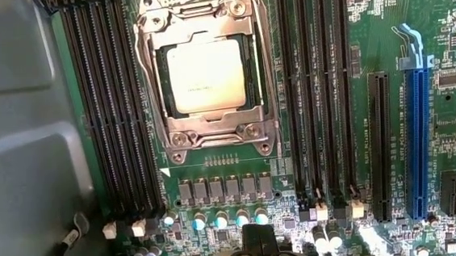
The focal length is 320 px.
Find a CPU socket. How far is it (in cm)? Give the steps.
Pixel: (202, 51)
Opposite edges: (198, 2), (214, 146)
Size in pixels = √((214 - 198)² + (146 - 2)²) = 145 px
Actual size ≈ 8.2 cm
Depth = focal length × actual size / size in pixels = 320 × 8.2 / 145 = 18.1 cm
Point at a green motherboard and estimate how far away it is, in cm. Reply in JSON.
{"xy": [358, 46], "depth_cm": 17.6}
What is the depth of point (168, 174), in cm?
20.8
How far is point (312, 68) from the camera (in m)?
0.179
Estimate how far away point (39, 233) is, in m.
0.168
